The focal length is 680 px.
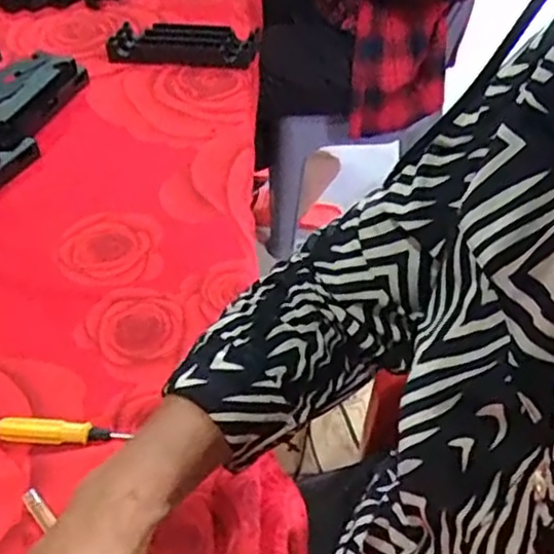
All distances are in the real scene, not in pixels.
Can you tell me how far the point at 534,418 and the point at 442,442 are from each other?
55 mm

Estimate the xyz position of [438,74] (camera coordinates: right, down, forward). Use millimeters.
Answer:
(266, -334, 1130)

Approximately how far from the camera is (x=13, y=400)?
51.1 centimetres

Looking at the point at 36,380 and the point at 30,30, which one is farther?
the point at 30,30

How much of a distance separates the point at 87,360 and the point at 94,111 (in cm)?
41.3

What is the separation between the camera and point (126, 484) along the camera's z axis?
32.8 centimetres

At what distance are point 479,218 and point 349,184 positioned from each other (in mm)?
1231

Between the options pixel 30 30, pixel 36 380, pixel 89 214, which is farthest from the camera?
pixel 30 30

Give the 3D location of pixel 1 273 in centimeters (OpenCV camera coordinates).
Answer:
(-25.7, -0.3, 62.5)

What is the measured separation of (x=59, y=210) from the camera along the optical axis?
684 mm

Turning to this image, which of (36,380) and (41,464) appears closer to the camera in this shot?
(41,464)

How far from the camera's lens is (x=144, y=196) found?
0.713 meters

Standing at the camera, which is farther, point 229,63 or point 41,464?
point 229,63

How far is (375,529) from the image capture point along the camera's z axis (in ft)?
1.310

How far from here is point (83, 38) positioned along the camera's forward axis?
1.018 metres

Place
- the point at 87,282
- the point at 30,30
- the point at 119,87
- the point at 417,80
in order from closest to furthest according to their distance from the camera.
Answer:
the point at 87,282 < the point at 119,87 < the point at 30,30 < the point at 417,80

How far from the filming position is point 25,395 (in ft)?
1.687

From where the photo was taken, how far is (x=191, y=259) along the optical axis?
642mm

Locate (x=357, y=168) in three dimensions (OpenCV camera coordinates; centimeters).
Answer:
(17.6, -24.0, 150.4)

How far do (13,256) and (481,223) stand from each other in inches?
19.08

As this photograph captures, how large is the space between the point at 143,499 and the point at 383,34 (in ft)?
3.019

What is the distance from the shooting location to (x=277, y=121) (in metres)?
1.202

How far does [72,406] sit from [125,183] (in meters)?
0.306
